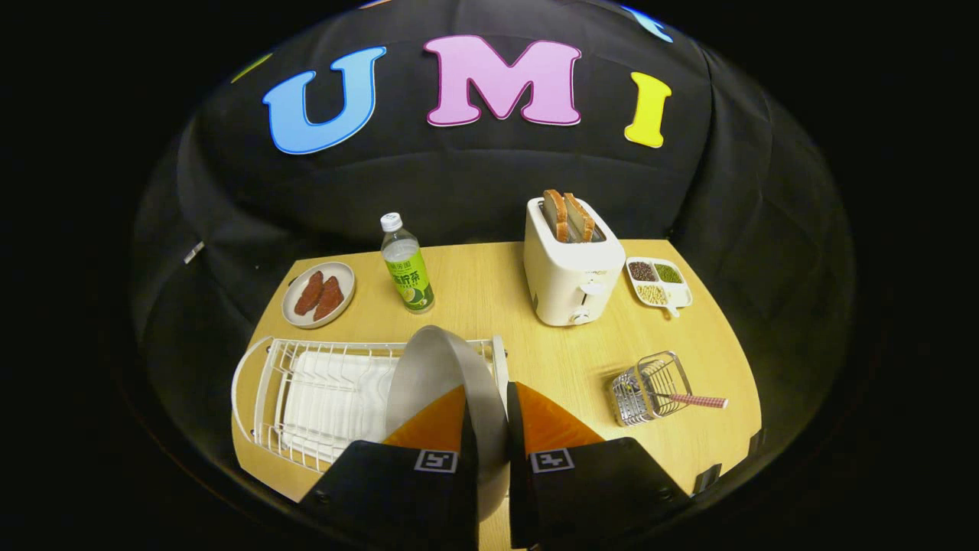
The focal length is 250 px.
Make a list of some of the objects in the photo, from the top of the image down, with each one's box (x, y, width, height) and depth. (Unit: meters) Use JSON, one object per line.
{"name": "bread slice", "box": [543, 189, 26, 54], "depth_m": 0.348}
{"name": "bread slice", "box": [564, 193, 31, 50], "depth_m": 0.353}
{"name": "white toaster", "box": [523, 197, 103, 129], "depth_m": 0.340}
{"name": "green plastic bottle", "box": [381, 213, 53, 101], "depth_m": 0.347}
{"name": "white divided tray", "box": [625, 257, 68, 60], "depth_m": 0.454}
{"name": "brown meat piece", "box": [294, 271, 30, 45], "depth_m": 0.447}
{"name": "brown meat piece", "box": [314, 276, 30, 45], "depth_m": 0.452}
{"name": "white divided tray", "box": [275, 350, 122, 112], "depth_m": 0.301}

